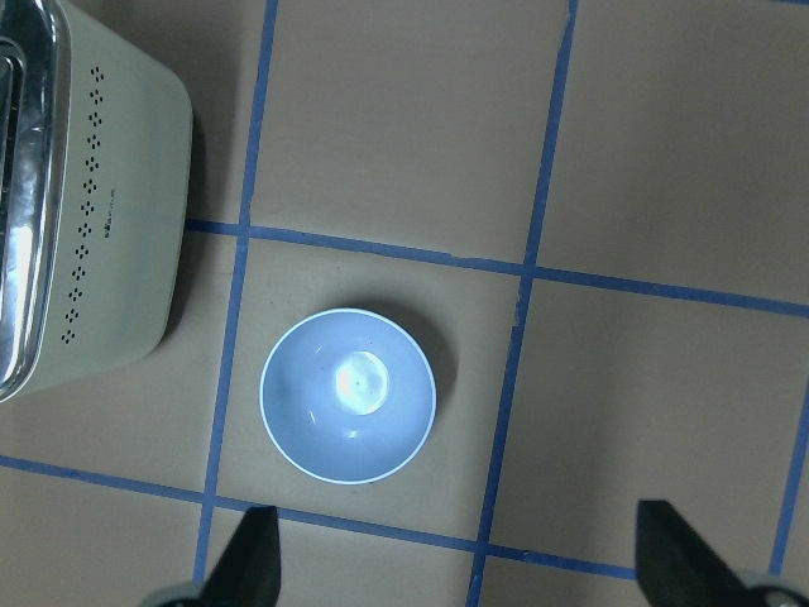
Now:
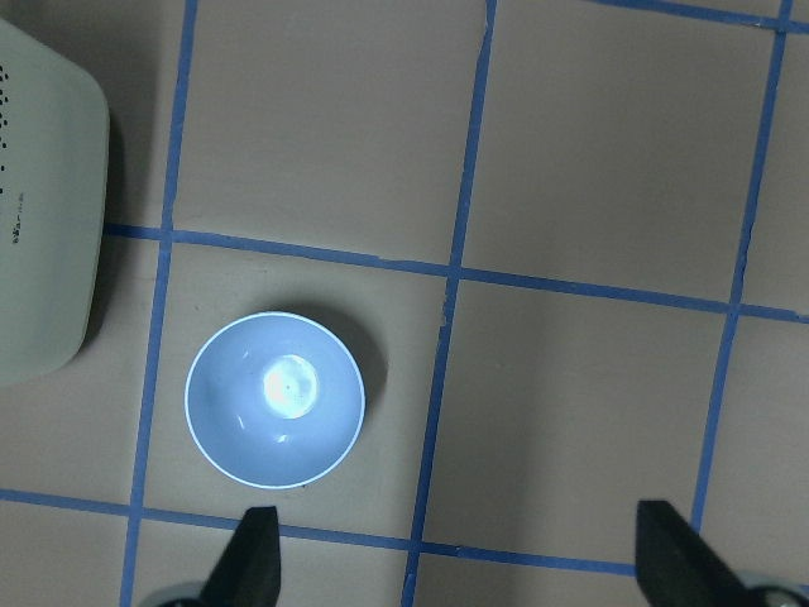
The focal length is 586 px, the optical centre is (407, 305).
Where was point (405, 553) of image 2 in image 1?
[471, 554]
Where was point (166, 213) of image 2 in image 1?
[244, 209]
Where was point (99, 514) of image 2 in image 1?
[174, 500]
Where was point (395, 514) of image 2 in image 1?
[462, 514]
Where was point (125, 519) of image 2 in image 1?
[199, 506]
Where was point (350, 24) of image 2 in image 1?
[428, 19]
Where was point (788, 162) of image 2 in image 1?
out of view
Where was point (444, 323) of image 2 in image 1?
[517, 322]
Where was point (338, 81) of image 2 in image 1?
[414, 77]
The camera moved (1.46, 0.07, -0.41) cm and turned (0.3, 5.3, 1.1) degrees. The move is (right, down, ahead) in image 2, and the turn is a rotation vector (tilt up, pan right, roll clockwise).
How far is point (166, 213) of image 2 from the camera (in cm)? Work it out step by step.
Match in image 1: (244, 209)
Lens distortion: small
Without the rotation = (244, 209) rotated by (-0.3, -5.3, -1.1) degrees = (182, 213)
Disparity in x = 182 - 166 = 16 px
Pixels from centre = 182 - 407 = -225 px
Depth = (focal length * move right - pixels from centre * move ahead) / disparity = (586 * 1.46 - (-225) * (-0.41)) / 16 = (855.56 - 92.25) / 16 = 763.31 / 16 = 47.7 cm
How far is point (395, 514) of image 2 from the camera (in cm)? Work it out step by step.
Match in image 1: (462, 514)
Lens distortion: small
Without the rotation = (462, 514) rotated by (-0.3, -5.3, -1.1) degrees = (412, 516)
Disparity in x = 412 - 395 = 17 px
Pixels from centre = 412 - 407 = 5 px
Depth = (focal length * move right - pixels from centre * move ahead) / disparity = (586 * 1.46 - 5 * (-0.41)) / 17 = (855.56 - (-2.05)) / 17 = 857.61 / 17 = 50.4 cm
